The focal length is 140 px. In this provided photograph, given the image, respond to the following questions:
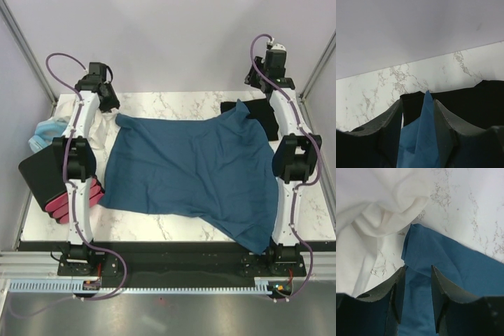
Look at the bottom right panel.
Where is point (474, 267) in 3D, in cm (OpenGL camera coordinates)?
(11.0, -3.0, -27.3)

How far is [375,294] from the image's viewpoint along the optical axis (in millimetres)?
75

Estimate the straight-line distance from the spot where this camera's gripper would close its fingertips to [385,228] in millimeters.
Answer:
71

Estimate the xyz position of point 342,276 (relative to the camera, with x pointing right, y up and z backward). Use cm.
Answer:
(-8.6, -2.7, -15.2)

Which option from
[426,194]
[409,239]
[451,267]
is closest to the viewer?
[426,194]

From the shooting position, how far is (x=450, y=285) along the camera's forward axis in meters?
0.093

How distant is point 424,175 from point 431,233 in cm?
9.0

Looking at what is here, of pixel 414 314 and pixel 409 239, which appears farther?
pixel 414 314

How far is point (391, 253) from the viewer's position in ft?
0.756

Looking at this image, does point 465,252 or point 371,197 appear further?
point 465,252

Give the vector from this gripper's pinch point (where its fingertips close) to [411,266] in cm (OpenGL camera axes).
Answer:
(-1.2, -0.6, -7.9)

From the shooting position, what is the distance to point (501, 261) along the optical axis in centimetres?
28.6

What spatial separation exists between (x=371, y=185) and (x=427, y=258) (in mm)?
142

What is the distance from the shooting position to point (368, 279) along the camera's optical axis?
234 mm

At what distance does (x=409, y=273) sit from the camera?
245mm

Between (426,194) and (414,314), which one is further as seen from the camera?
(414,314)

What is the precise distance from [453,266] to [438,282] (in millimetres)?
162

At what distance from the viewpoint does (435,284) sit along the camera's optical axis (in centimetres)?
10.1

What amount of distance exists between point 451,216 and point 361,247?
0.155m

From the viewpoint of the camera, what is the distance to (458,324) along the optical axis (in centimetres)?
5.4

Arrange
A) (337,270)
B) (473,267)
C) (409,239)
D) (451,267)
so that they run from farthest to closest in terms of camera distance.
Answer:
(473,267)
(451,267)
(409,239)
(337,270)

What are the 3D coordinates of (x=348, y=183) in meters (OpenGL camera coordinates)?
(-0.056, 0.054, -0.107)

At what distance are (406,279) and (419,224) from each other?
101 mm

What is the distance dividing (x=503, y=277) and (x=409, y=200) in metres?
0.260

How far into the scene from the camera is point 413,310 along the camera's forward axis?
264mm

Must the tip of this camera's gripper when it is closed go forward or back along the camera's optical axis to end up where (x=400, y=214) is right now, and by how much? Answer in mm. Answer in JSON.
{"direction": "forward", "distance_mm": 35}

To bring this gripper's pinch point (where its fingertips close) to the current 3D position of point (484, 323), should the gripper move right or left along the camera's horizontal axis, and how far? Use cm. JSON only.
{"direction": "right", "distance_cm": 1.8}
